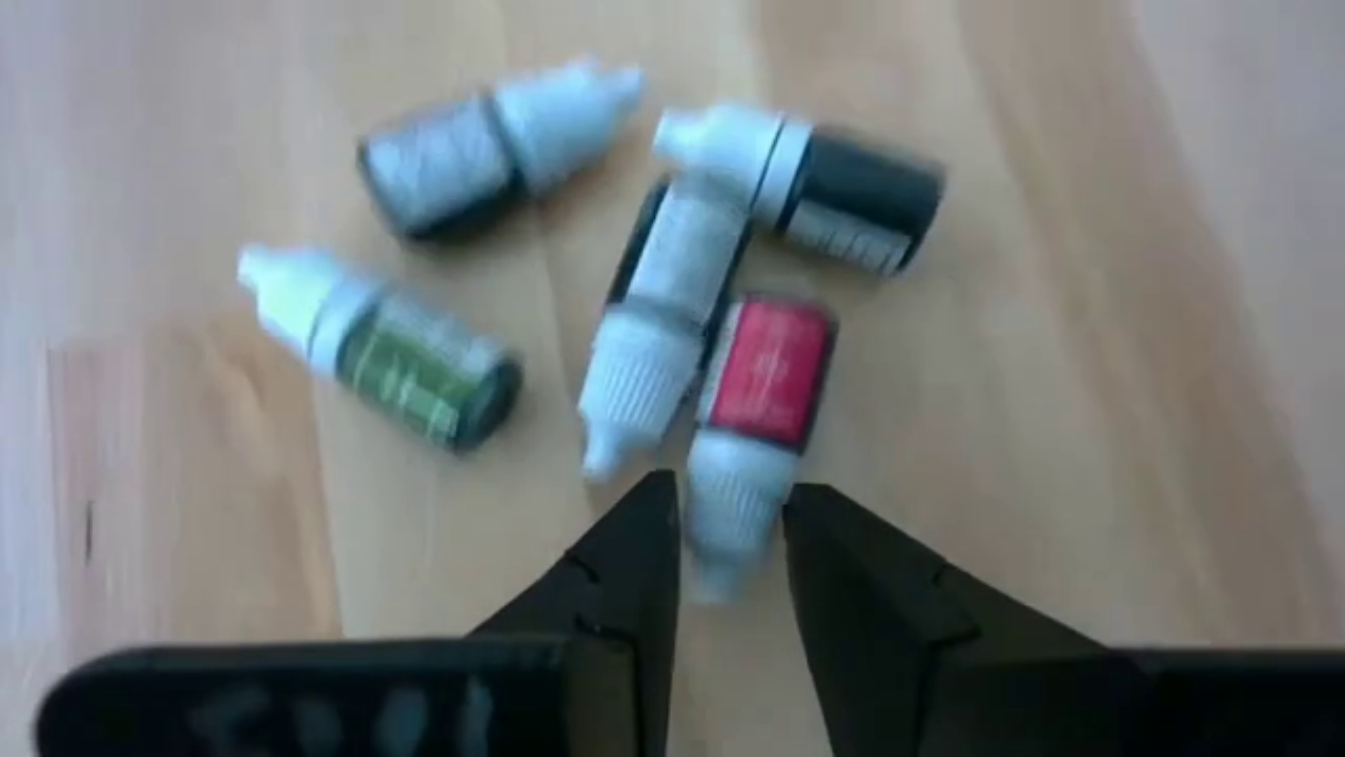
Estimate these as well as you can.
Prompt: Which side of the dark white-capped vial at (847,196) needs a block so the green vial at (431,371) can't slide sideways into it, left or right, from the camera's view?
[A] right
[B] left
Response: B

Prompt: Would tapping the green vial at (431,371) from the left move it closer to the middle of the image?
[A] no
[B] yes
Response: B

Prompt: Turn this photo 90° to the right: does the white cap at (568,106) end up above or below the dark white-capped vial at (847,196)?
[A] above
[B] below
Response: A

